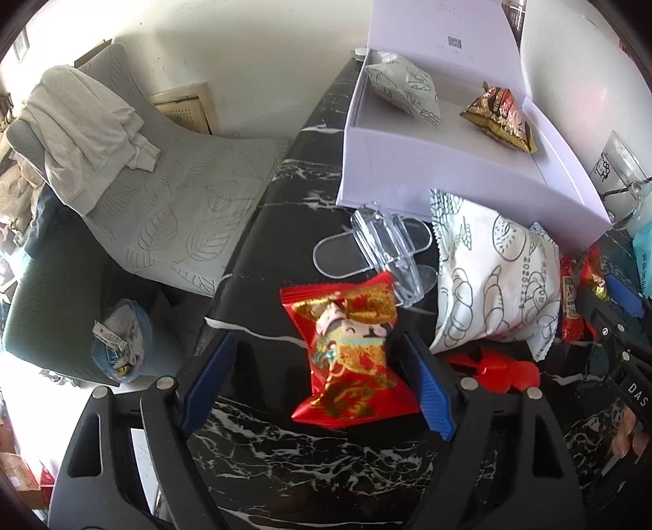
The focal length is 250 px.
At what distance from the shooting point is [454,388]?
68mm

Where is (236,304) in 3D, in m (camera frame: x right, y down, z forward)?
(-0.047, 0.024, 0.135)

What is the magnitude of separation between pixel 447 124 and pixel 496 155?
62 millimetres

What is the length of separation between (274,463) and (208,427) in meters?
0.039

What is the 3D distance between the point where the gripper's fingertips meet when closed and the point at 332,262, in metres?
0.037

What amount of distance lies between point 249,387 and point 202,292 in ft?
1.439

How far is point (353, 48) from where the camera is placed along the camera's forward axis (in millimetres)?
411

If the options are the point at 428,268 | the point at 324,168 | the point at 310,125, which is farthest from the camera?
the point at 310,125

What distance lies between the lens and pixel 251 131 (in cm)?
69.8

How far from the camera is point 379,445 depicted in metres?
0.096

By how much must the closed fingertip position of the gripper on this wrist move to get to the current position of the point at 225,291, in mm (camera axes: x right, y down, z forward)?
(-55, -17, 10)

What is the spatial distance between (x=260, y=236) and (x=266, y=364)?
0.260 ft

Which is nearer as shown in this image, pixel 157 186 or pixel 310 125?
pixel 310 125

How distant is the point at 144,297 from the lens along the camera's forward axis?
0.726 metres

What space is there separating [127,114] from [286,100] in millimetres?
456

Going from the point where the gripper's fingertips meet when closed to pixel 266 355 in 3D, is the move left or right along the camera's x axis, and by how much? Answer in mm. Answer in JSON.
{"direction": "left", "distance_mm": 27}

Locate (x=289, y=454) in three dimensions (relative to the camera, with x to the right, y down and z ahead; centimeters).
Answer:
(-1.4, 9.5, 9.5)

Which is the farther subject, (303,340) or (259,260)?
(259,260)

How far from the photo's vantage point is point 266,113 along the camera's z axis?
0.628 meters

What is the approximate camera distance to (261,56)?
1.532 ft

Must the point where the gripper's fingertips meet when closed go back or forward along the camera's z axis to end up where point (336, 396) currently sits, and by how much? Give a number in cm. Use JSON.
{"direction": "back", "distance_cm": 4.0}

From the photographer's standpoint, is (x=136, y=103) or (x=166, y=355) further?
(x=166, y=355)

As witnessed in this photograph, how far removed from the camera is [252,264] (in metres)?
0.148

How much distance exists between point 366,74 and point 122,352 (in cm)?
87.5

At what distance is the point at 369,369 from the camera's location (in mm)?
89

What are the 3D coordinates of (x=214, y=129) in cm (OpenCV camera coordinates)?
(-34.9, -44.7, 71.1)

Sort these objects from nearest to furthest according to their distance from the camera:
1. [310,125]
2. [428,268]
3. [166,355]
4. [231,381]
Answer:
[231,381]
[428,268]
[310,125]
[166,355]
